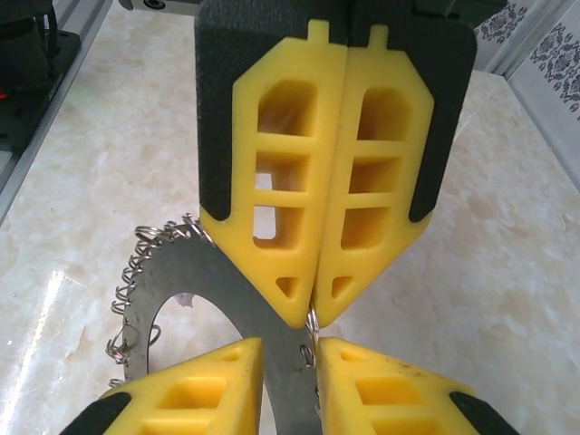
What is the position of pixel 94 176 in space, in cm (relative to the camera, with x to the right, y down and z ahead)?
(-18.8, -4.3, 34.0)

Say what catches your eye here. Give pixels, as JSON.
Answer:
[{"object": "keyring", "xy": [182, 267]}]

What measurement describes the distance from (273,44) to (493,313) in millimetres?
391

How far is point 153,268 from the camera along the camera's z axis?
14.0 centimetres

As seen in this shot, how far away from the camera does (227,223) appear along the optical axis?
2.76 inches

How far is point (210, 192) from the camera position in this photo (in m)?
0.07

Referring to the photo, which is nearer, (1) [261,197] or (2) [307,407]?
(1) [261,197]

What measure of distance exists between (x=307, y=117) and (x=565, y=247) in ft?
1.71

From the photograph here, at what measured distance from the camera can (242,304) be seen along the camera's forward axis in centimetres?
11.7

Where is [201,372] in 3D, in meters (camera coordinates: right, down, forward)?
(-0.018, 0.031, 0.072)

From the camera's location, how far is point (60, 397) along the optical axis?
0.24m

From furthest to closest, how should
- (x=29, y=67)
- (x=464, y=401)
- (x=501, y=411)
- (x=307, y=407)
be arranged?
(x=29, y=67), (x=501, y=411), (x=307, y=407), (x=464, y=401)

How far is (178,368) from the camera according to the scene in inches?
2.89

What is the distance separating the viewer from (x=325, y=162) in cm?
6.9

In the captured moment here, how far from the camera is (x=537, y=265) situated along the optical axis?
16.51 inches

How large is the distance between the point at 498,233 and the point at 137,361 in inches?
16.79

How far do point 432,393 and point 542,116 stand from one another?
767mm

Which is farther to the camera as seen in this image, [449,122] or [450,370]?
[450,370]
